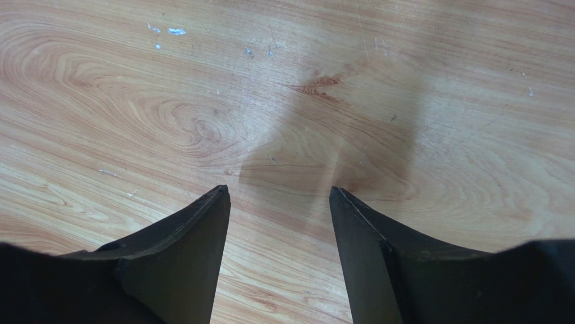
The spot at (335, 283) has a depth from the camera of 0.173 m.
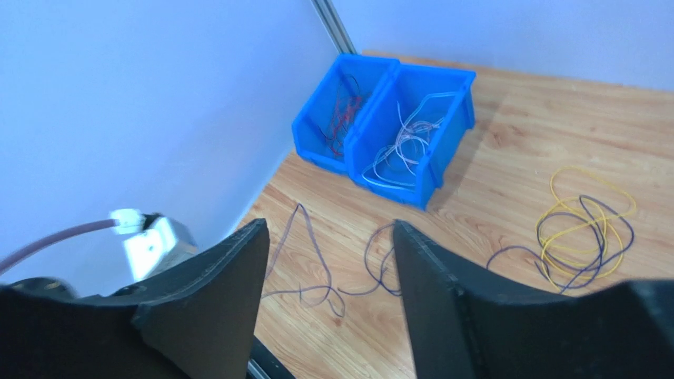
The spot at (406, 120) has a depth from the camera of 0.716 m.
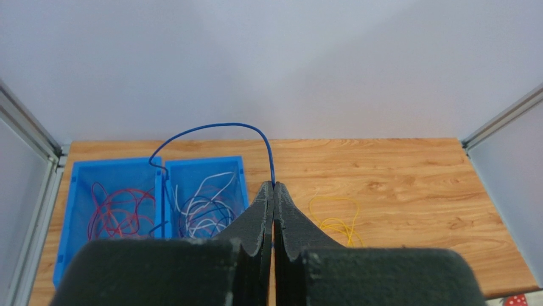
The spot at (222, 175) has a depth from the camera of 0.605 m.
